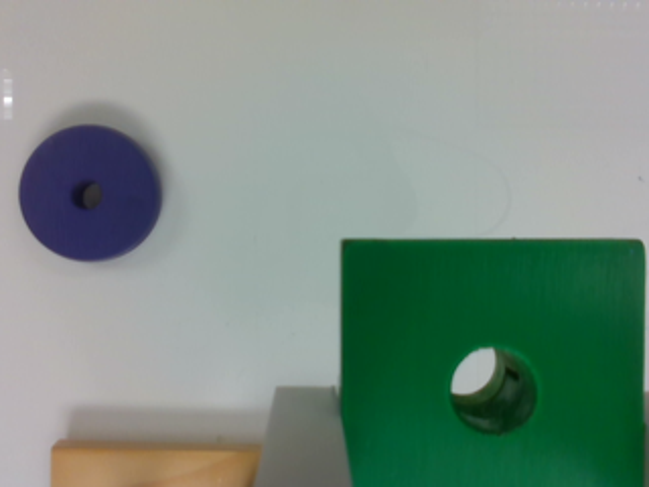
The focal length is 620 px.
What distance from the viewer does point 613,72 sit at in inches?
14.69

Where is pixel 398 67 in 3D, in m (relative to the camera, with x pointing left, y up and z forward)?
(-0.043, 0.103, 0.370)

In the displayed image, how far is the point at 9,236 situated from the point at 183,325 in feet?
0.374

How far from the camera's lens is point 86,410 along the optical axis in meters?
0.369

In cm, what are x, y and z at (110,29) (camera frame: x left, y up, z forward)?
(12.6, 12.4, 36.7)

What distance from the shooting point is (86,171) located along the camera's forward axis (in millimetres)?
356

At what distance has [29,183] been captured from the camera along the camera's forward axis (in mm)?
355

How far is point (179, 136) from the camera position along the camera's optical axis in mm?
368

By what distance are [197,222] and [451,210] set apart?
0.496ft

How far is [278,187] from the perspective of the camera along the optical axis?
14.55 inches

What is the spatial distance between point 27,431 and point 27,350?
0.048 metres

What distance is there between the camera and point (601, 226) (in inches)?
14.70

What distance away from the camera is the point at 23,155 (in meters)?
0.367

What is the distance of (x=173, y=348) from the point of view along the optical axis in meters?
0.370

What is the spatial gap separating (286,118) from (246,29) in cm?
5.7

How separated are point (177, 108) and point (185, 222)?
0.067 metres

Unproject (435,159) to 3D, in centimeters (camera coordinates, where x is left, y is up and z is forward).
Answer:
(-6.5, 4.9, 37.1)

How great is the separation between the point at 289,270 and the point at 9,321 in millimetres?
166
